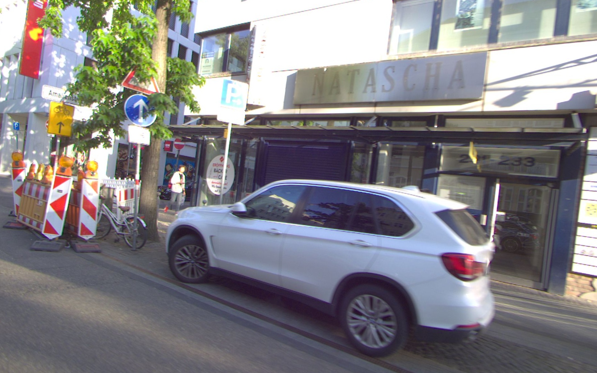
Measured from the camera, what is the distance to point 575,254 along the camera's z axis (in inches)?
269

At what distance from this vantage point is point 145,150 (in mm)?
7385

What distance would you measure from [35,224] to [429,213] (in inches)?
273

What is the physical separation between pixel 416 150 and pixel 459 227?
970cm

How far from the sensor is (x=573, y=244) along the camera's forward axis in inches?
271

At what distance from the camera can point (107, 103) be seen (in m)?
6.65

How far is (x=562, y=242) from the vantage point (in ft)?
22.4

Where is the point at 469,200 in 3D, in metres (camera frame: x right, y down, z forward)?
(4.04, 0.31, 7.88)

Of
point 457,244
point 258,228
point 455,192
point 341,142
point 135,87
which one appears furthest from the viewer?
point 341,142

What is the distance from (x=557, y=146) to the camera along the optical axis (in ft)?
21.5

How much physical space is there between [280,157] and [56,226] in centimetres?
642

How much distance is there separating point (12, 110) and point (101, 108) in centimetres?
2011

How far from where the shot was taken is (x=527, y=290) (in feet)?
23.0

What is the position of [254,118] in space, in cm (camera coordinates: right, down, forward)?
(-150, -222, 1136)

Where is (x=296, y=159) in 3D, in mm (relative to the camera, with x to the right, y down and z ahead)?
(-61, -817, 10614)

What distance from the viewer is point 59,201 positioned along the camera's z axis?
5986 mm

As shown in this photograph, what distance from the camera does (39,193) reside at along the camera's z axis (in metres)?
6.38

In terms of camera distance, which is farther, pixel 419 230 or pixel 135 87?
pixel 135 87

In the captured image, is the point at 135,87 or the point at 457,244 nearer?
the point at 457,244

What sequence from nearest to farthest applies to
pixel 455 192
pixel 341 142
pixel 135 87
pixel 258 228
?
pixel 258 228, pixel 135 87, pixel 455 192, pixel 341 142

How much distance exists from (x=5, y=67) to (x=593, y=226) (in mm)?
30880

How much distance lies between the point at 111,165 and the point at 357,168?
56.1 feet

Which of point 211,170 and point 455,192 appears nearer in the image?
point 455,192
